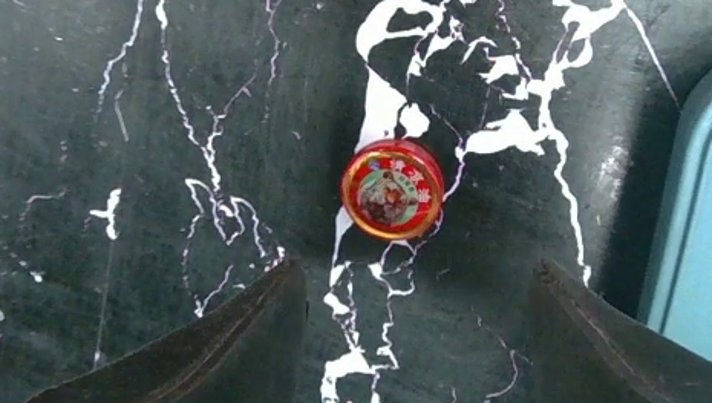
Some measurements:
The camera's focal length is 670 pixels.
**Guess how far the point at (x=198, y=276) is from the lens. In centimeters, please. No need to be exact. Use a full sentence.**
The camera's distance to the point at (x=198, y=276) comes out to 20cm.

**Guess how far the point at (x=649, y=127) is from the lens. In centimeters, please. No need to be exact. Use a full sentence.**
The camera's distance to the point at (x=649, y=127) comes out to 15cm.

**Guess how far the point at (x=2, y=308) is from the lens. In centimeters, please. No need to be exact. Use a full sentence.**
The camera's distance to the point at (x=2, y=308) comes out to 22cm.

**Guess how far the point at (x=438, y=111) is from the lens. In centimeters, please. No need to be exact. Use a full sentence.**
The camera's distance to the point at (x=438, y=111) comes out to 16cm.

